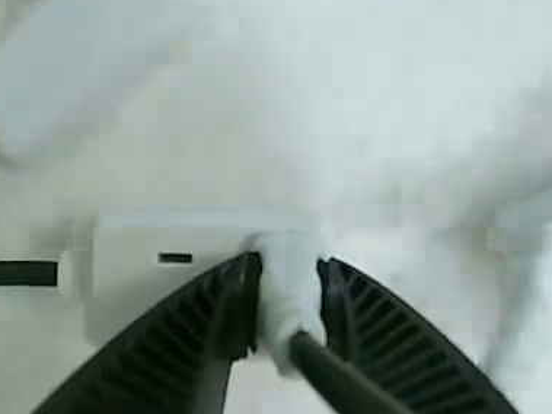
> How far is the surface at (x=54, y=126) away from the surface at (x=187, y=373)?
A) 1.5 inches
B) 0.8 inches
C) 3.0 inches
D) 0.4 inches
C
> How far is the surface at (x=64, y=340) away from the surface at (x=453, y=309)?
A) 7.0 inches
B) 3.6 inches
B
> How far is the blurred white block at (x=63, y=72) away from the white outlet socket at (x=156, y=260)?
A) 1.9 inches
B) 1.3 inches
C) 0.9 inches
A
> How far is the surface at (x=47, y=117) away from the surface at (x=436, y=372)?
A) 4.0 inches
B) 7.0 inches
A
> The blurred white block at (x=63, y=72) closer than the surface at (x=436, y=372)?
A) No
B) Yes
A
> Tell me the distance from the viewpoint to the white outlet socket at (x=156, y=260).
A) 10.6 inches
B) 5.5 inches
B
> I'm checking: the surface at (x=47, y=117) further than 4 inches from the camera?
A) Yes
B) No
A
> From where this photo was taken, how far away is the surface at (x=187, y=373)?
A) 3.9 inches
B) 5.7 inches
A
